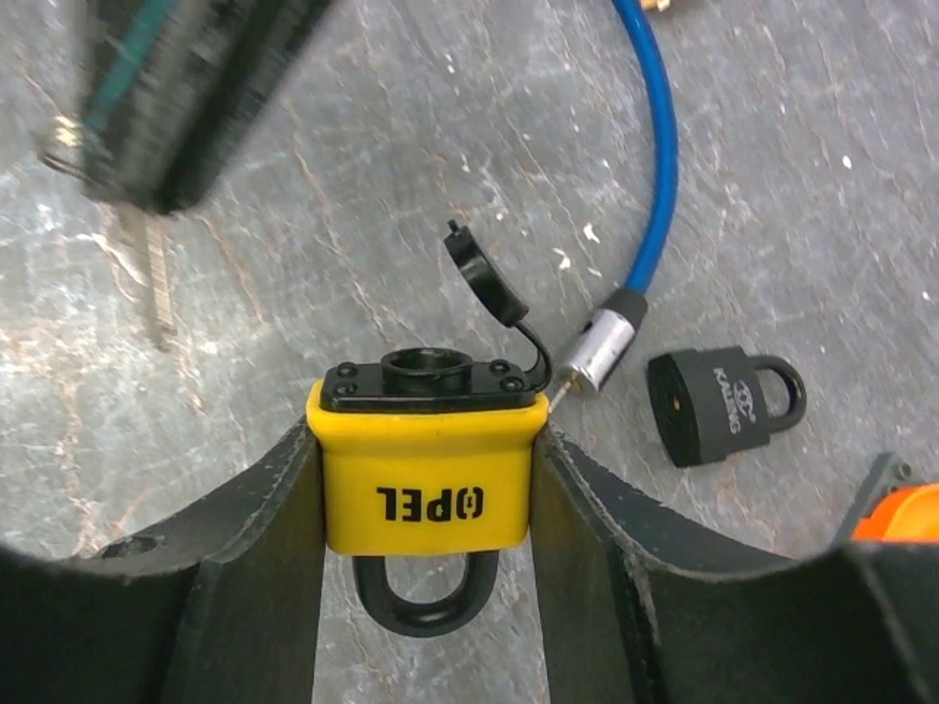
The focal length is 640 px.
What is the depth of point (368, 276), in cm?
30.5
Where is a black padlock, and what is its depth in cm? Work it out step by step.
Location: (719, 398)
Edges: (715, 349), (741, 450)
Size in the image = √((741 − 715)² + (450 − 349)²) = 104 px
Real size ≈ 5.1 cm
Distance from the camera = focal length × real size ÷ size in the image = 640 × 5.1 ÷ 104 = 31.4 cm
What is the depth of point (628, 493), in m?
0.096
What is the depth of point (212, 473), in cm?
26.5
